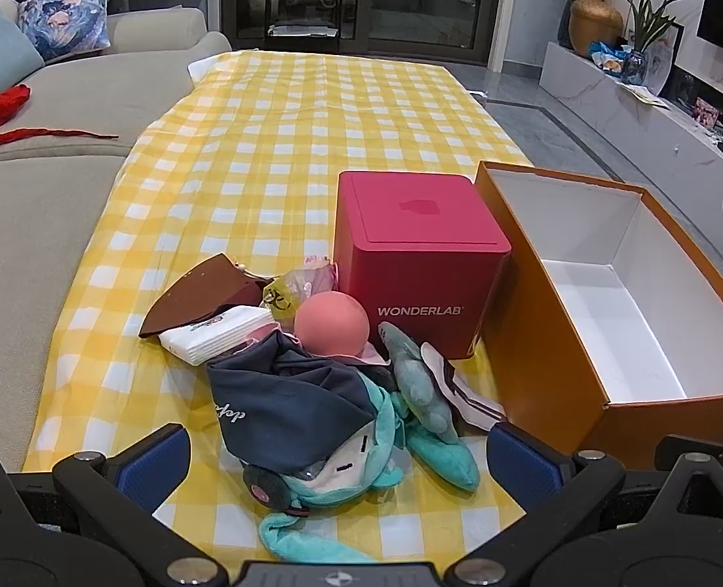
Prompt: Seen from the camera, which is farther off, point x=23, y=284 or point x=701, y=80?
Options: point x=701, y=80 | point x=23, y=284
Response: point x=701, y=80

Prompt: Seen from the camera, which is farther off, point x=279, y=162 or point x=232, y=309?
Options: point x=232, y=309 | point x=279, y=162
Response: point x=279, y=162

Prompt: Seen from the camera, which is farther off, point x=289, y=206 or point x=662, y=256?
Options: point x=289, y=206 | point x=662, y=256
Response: point x=289, y=206

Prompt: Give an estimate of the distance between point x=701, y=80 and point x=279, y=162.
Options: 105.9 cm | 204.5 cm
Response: 204.5 cm

